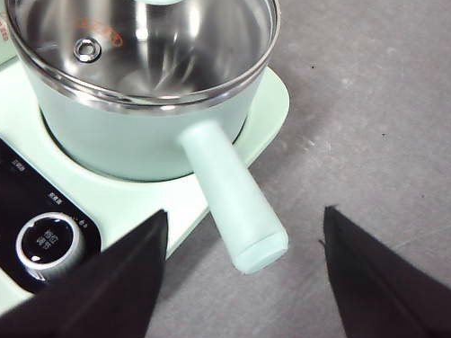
Prompt: If you stood in front of the camera, facing it, which way, right or left, would you turn your head to look straight at the pot @ x=110, y=108?
Options: left | right
Response: right

Prompt: If the lid @ x=103, y=44 switched sides relative to the gripper, would it end up on the camera's right?
Options: yes | no
Response: yes

Prompt: Would telling the robot to swing its gripper rightward in the camera frame send it toward it or away from it, with respect to the lid @ x=103, y=44?
Options: toward it | away from it
Response: away from it

